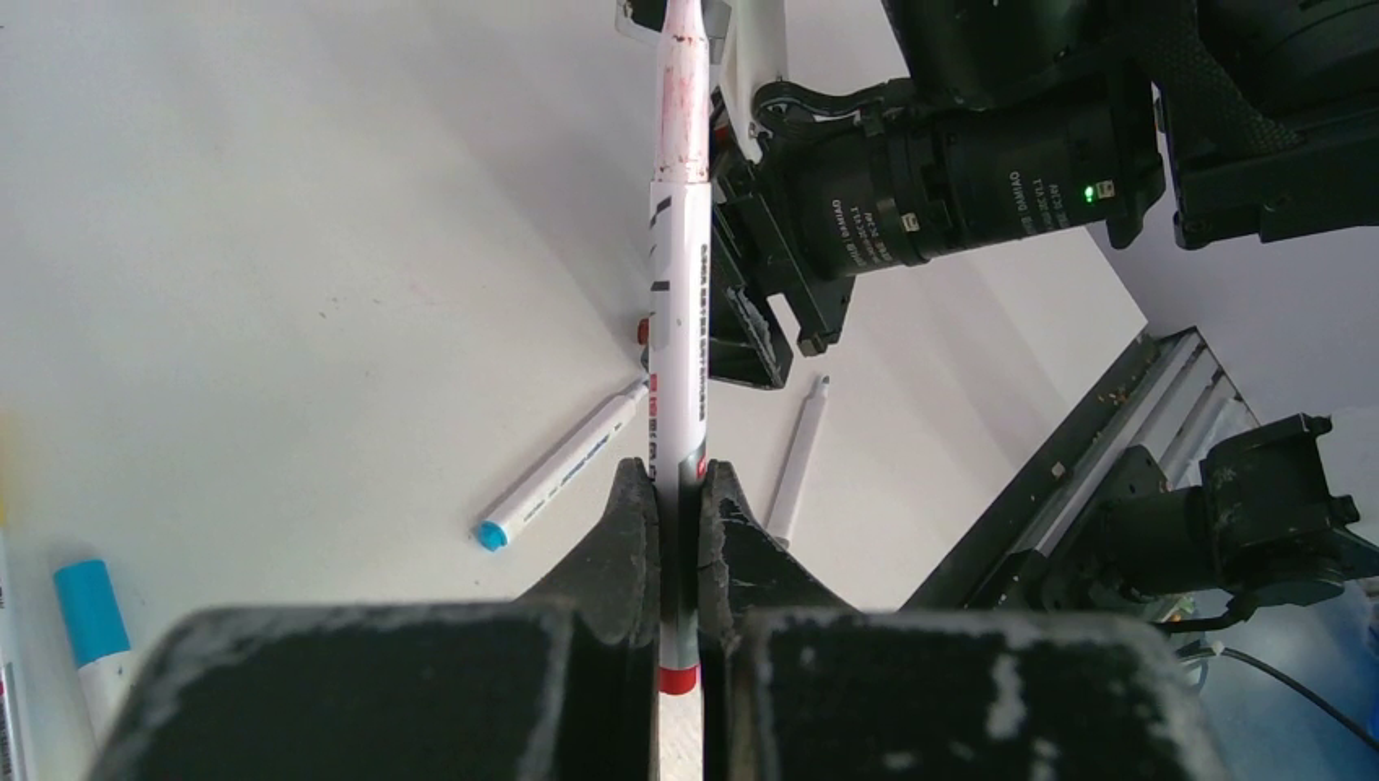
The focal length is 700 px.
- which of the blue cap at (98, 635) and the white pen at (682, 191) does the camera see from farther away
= blue cap
